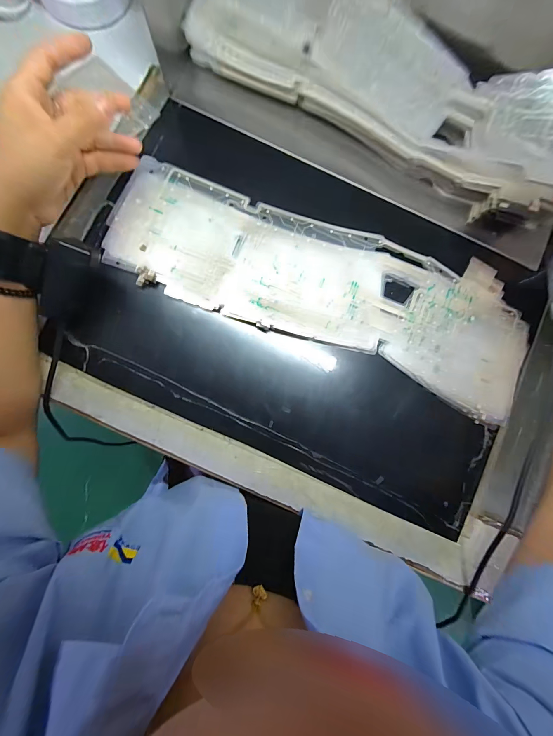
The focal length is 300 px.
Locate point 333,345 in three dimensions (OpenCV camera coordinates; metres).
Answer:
(0.062, -0.025, 0.332)

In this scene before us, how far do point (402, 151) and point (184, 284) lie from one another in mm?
276

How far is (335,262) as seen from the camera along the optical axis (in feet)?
1.07

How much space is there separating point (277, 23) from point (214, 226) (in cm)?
19.3

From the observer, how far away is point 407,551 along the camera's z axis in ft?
1.04

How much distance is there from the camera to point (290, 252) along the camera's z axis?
12.65 inches

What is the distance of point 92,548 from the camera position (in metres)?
0.20

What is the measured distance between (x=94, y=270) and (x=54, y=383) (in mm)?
119

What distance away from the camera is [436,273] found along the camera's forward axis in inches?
13.28

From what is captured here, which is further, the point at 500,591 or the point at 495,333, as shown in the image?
the point at 495,333

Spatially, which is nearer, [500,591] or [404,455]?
[500,591]

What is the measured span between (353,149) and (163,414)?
37.5cm

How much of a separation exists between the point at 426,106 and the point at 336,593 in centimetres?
46.5

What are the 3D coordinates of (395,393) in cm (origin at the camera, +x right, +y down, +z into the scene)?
(13.1, 2.8, 33.4)

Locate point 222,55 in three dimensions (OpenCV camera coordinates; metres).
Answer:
(-0.057, -0.333, 0.322)

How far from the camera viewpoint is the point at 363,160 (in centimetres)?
36.6

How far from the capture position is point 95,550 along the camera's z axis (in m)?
0.20

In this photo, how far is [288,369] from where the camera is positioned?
325 mm

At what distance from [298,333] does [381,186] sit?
0.22m

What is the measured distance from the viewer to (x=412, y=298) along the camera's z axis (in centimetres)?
33.4

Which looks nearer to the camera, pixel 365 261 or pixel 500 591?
pixel 500 591
